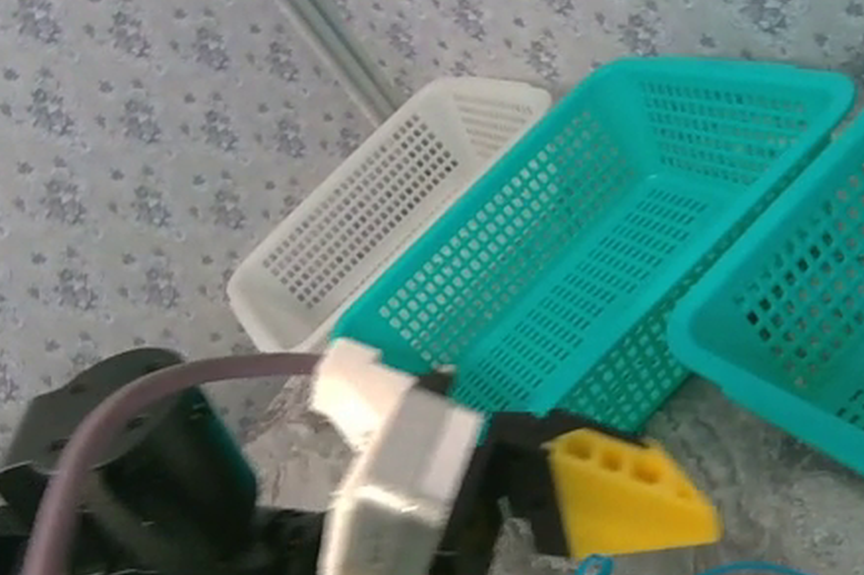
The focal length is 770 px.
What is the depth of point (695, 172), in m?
0.645
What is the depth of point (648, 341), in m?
0.473
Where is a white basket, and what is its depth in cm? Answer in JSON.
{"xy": [441, 140], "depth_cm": 90.6}
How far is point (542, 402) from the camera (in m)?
0.440
